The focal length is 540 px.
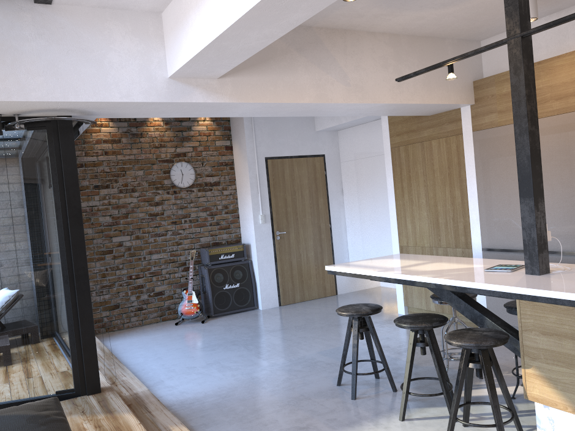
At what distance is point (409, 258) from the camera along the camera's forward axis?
4563 mm

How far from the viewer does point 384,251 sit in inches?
297

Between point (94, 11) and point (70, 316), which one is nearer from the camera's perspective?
point (94, 11)

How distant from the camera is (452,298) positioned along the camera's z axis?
3849mm

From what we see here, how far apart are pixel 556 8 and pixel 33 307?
476 centimetres

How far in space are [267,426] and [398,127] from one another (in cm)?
385

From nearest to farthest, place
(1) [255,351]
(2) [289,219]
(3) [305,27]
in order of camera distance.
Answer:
(3) [305,27] → (1) [255,351] → (2) [289,219]

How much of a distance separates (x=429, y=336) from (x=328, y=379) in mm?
1223

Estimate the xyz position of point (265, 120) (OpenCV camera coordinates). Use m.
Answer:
(-0.31, -1.34, 7.68)

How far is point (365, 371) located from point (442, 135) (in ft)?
8.54

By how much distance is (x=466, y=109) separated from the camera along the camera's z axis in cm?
536

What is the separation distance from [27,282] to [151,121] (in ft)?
12.6

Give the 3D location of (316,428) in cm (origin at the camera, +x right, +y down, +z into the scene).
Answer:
(19, 138, 352)

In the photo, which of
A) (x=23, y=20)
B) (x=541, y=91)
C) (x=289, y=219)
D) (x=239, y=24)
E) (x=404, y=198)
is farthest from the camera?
(x=289, y=219)

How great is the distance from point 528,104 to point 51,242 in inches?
132

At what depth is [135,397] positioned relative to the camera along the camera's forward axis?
4156 millimetres

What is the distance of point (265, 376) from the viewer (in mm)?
4674

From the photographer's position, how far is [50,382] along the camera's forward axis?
13.0ft

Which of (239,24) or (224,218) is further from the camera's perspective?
(224,218)

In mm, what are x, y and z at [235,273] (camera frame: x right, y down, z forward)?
(-724, 813, 7547)

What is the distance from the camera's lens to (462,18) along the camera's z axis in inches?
178

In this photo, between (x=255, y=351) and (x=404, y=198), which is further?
(x=404, y=198)

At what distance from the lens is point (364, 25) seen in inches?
176
